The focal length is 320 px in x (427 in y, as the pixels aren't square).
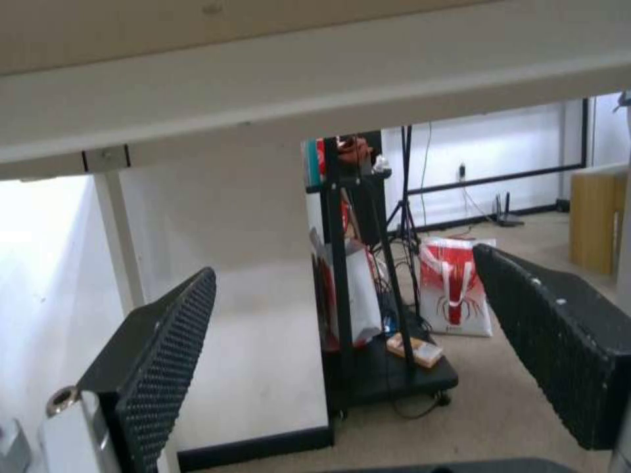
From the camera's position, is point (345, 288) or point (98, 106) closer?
point (98, 106)

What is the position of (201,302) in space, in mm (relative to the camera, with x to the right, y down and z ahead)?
(-39, 15, 107)

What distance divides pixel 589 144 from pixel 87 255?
3535mm

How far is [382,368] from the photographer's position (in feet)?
3.58

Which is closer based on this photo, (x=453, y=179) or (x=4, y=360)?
(x=4, y=360)

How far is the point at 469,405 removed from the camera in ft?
3.29

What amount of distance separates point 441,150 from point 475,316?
190.6 centimetres

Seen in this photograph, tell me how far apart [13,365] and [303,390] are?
78.8 cm

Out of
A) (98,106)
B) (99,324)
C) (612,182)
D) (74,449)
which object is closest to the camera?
(74,449)

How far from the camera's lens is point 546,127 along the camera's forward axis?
9.684 ft

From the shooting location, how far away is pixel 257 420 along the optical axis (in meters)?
0.91

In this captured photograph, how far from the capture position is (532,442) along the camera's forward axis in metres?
0.85

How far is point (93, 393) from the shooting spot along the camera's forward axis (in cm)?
6.9

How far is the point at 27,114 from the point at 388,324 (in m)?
1.22

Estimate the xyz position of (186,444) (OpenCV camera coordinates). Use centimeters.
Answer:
(-37.6, 43.2, 91.3)

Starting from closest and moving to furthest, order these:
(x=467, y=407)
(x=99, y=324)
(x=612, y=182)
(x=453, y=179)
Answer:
(x=99, y=324) < (x=467, y=407) < (x=612, y=182) < (x=453, y=179)

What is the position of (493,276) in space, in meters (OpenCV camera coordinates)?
(0.058, 0.008, 0.105)

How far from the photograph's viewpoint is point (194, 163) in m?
0.79

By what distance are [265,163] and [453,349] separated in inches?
37.35

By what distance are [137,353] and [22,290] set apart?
41.08 inches

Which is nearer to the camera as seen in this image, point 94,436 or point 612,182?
point 94,436

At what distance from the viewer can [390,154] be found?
2.89 metres

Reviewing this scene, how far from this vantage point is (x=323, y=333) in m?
1.20
